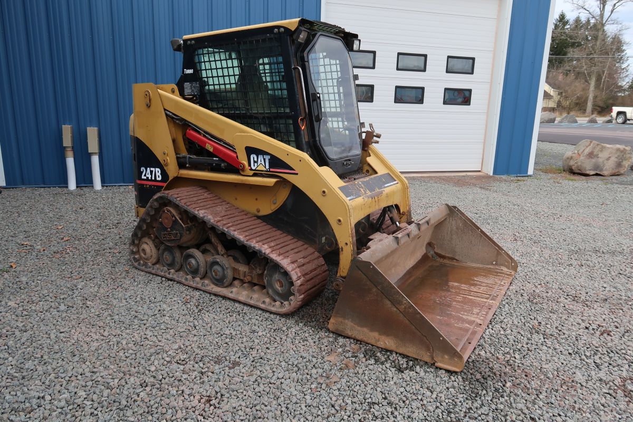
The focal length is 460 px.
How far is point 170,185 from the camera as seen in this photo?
15.0 feet

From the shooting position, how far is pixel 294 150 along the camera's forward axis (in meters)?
3.72

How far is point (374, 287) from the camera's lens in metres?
3.08

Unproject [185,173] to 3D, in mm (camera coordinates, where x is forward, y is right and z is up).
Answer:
(4402, -1246, 353)

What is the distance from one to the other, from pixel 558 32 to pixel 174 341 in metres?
51.9

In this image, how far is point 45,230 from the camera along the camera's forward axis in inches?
224

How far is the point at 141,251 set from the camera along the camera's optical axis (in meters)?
4.50

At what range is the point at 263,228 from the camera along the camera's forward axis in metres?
3.97

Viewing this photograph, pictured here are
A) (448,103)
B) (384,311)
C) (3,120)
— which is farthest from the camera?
(448,103)

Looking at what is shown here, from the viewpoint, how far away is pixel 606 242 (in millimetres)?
5746

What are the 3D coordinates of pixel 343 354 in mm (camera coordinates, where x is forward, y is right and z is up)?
(3096, 178, -957)

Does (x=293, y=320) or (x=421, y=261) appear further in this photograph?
(x=421, y=261)

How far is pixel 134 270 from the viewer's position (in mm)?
4492

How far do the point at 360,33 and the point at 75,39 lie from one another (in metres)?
5.16

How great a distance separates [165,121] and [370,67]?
6012mm

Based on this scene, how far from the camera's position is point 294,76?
149 inches

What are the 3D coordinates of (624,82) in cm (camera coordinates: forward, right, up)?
(4294, 2857, 1190)

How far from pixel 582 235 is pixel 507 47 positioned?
5444 millimetres

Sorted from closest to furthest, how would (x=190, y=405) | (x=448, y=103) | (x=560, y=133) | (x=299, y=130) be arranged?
(x=190, y=405) < (x=299, y=130) < (x=448, y=103) < (x=560, y=133)

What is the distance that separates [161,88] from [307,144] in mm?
1638

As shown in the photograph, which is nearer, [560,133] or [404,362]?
[404,362]

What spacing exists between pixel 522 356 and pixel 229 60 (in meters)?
3.33

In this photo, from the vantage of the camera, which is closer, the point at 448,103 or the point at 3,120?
the point at 3,120
